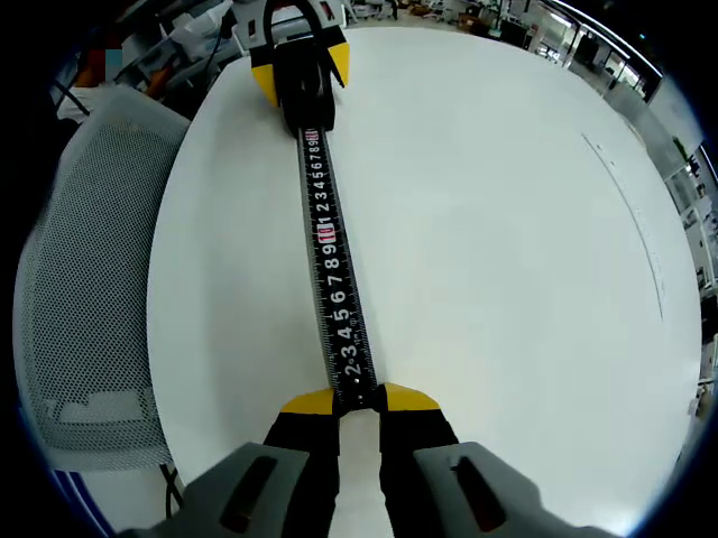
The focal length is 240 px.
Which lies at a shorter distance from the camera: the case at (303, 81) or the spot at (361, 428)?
the spot at (361, 428)
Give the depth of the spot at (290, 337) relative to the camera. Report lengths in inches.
5.4 inches
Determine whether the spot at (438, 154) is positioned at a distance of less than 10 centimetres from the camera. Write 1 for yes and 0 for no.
0
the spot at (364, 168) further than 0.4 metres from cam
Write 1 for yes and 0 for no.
0
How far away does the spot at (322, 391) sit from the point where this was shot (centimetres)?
10.0 centimetres
